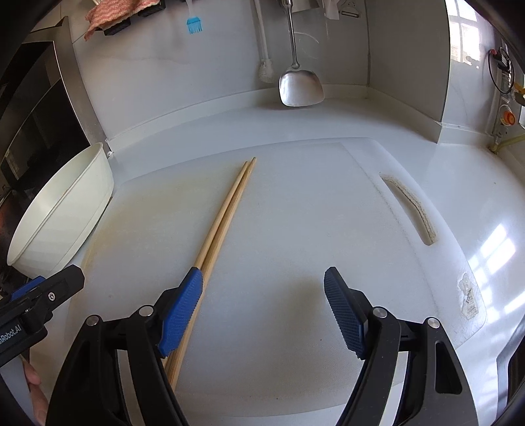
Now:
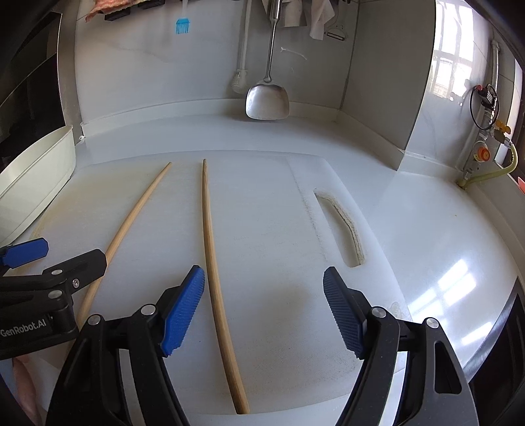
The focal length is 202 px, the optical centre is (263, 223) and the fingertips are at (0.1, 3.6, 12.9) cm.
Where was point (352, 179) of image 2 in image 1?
[402, 157]
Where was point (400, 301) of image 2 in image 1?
[468, 272]
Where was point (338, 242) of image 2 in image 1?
[412, 222]
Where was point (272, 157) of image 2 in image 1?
[329, 143]
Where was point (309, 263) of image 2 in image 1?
[393, 248]
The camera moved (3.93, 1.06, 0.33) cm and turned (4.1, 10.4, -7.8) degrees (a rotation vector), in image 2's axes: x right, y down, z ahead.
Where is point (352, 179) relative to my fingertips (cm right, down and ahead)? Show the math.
Match in image 1: (402, 157)
Lens distortion: too large to triangulate
Depth ≈ 25.6 cm
Right of the camera ≈ 12.3 cm
Down from the camera ≈ -6.2 cm
From the fingertips = (right, down, depth) - fingertips = (12.3, -6.2, 25.6) - (0.1, 3.6, 12.9) = (12.2, -9.8, 12.7) cm
Is that point where the fingertips would close? no
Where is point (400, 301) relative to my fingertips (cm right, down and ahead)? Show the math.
Match in image 1: (468, 272)
Lens distortion: too large to triangulate
Depth ≈ 12.1 cm
Right of the camera ≈ 10.5 cm
Down from the camera ≈ 6.0 cm
From the fingertips = (right, down, depth) - fingertips = (10.5, 6.0, 12.1) - (0.1, 3.6, 12.9) = (10.4, 2.4, -0.8) cm
Is that point where the fingertips would close? no
